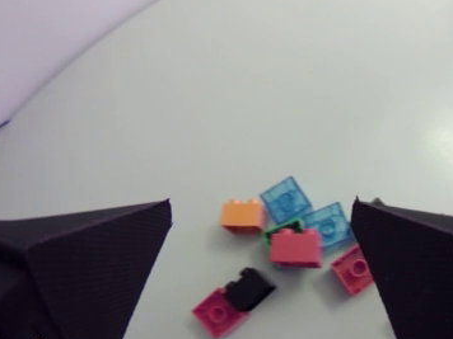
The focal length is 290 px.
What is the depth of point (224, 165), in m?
0.285
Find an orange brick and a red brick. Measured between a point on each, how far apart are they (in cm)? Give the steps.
Orange brick: at (243, 215), depth ≈ 21.8 cm
Red brick: at (297, 248), depth ≈ 17.2 cm
Gap in the image plane ≈ 3.7 cm
Depth gap = 21.8 - 17.2 = 4.6 cm
Total distance = √(gap in the image plane² + depth gap²) = √(3.7² + 4.6²) = 5.9 cm
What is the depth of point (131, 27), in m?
0.521
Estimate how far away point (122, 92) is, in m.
0.403
